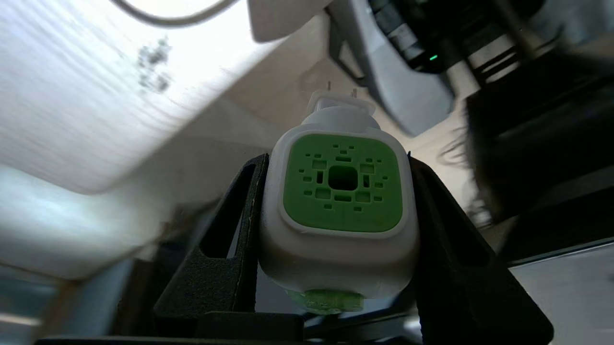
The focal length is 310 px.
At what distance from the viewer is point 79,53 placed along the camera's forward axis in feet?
0.708

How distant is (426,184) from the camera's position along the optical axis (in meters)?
0.112

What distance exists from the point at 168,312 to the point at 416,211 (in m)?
0.077

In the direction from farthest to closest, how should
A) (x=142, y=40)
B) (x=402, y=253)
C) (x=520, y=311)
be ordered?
(x=142, y=40), (x=402, y=253), (x=520, y=311)

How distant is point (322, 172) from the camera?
4.11 inches

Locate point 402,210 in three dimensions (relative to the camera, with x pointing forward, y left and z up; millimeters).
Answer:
(99, -30, -11)

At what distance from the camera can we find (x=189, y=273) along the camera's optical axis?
80mm

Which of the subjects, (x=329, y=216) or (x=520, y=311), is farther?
(x=329, y=216)

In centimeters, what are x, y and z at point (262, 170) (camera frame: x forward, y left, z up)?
(11.7, 1.7, 0.2)

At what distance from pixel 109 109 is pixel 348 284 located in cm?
25.2

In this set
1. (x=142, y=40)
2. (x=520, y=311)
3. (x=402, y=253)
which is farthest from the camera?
(x=142, y=40)

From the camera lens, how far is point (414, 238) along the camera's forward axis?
0.098m

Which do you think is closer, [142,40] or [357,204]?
[357,204]

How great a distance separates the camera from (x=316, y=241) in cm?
9.4

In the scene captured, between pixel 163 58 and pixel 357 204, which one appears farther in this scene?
pixel 163 58

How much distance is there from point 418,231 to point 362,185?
23mm

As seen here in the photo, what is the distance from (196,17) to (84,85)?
0.105 m

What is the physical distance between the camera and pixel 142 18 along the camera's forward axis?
0.675 feet

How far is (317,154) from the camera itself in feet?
0.353

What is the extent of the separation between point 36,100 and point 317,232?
0.278 metres

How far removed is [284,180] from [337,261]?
3.1 cm

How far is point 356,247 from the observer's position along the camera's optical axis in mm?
94

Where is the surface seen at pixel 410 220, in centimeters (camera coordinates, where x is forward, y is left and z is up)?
(9.9, -3.3, -1.4)
